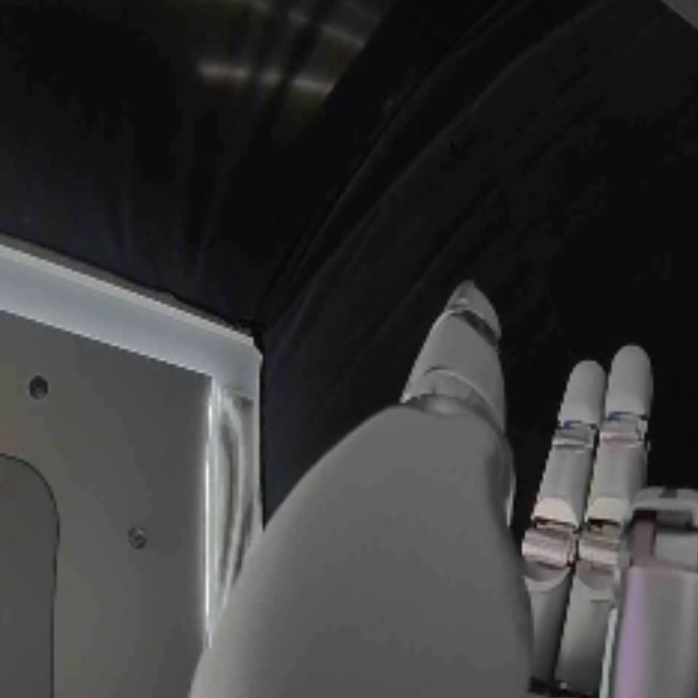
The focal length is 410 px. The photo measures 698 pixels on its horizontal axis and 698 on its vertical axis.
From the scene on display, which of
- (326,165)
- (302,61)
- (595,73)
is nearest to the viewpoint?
(595,73)

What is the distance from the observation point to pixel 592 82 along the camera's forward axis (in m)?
0.621

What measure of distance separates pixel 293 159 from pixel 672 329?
1.175 metres

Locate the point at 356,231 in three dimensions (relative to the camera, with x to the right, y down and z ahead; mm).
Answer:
(15, -279, 1225)

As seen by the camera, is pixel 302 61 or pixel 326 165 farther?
pixel 326 165

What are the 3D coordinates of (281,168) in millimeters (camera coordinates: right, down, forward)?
(-233, -470, 1337)

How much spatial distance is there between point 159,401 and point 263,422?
39.6cm

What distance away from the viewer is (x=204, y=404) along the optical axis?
5.043 feet

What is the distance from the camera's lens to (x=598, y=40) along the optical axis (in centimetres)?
62.9

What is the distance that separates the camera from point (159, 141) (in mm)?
1244

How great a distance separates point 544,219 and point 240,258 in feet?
3.912

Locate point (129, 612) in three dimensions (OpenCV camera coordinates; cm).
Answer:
(-74.9, 61.4, 113.9)

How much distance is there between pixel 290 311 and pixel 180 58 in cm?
77.8

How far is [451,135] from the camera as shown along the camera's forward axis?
93.8 cm

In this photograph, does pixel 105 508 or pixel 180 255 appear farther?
pixel 180 255

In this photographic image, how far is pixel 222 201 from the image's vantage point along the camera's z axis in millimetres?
1409

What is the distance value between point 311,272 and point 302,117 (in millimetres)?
418

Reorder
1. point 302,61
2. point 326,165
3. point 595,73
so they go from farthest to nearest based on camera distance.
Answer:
point 326,165
point 302,61
point 595,73

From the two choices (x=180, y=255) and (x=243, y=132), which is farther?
(x=180, y=255)

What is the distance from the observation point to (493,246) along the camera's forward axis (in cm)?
73.3

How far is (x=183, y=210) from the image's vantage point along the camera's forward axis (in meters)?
1.425

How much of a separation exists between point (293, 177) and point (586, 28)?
938 millimetres

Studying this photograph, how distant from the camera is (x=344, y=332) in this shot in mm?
1142
